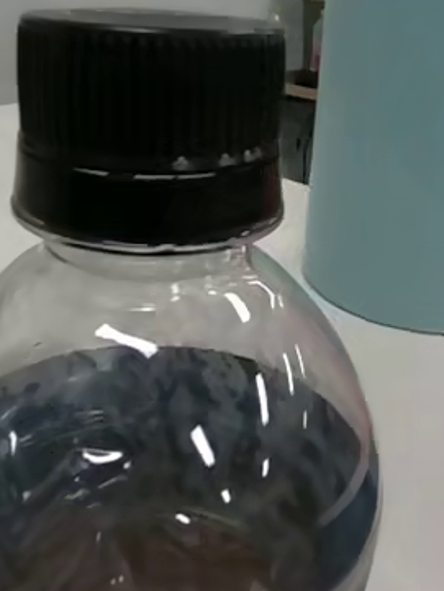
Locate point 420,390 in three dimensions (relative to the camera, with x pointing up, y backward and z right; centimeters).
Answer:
(-4.7, -32.6, 9.9)

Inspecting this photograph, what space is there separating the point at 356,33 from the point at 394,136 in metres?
0.058

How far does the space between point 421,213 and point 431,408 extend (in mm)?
103

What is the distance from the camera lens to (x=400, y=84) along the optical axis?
1.049 feet

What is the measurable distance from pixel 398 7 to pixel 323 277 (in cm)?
16.5

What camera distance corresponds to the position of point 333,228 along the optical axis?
15.16 inches

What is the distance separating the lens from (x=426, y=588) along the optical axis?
224 millimetres

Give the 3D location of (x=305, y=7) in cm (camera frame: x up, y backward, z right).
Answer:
(87.7, -189.1, 25.4)

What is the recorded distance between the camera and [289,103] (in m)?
2.042

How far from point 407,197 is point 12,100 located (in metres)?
1.232

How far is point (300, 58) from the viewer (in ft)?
6.456

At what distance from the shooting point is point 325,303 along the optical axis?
0.402 m

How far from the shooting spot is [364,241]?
368 mm

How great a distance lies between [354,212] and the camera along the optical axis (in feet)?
1.201

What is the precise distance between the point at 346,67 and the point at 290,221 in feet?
0.619

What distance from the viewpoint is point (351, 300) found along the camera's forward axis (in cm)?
38.9

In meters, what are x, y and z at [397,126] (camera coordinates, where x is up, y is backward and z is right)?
(0.088, -0.330, 0.092)

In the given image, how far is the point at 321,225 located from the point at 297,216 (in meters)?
0.133
